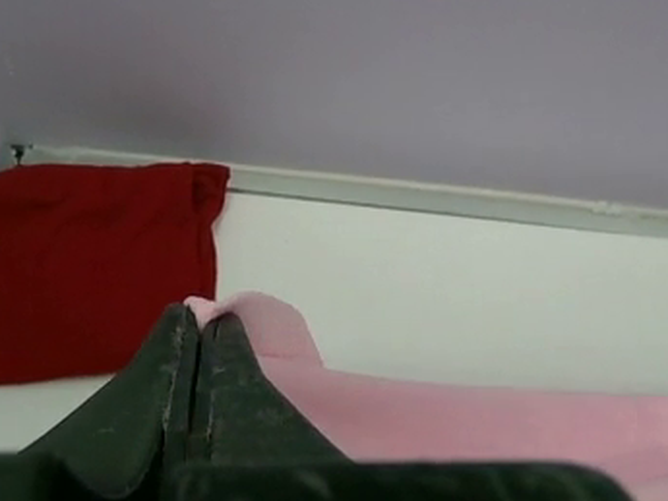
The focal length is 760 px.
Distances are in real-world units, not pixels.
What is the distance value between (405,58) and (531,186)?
0.667 ft

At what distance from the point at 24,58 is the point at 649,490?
64.2cm

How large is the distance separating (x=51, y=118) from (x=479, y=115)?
1.389 ft

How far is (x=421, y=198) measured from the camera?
0.76 metres

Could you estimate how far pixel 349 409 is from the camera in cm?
62.7

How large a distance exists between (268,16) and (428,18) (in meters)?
0.13

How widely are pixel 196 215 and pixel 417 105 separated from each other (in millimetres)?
226

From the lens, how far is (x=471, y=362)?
665 mm

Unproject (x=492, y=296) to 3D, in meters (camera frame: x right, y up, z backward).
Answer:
(0.140, -0.041, -0.701)

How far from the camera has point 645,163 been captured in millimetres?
715

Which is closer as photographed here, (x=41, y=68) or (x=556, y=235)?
(x=41, y=68)

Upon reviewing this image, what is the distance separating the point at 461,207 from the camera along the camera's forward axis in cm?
75.6

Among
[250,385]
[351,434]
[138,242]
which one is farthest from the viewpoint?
[138,242]

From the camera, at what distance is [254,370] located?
0.11 metres

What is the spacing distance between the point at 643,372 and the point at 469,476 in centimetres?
68.6

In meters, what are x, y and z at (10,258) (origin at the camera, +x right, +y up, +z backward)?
(-0.296, -0.007, -0.665)

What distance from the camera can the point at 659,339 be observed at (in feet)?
2.25

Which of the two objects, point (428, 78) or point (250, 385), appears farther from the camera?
point (428, 78)

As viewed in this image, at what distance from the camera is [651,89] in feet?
2.11

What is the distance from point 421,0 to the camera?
0.59 meters

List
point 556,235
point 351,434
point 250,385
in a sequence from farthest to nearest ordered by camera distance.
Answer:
point 556,235 → point 351,434 → point 250,385

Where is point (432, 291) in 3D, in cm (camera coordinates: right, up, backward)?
(8.7, -3.7, -70.2)

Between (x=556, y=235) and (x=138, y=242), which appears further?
(x=556, y=235)
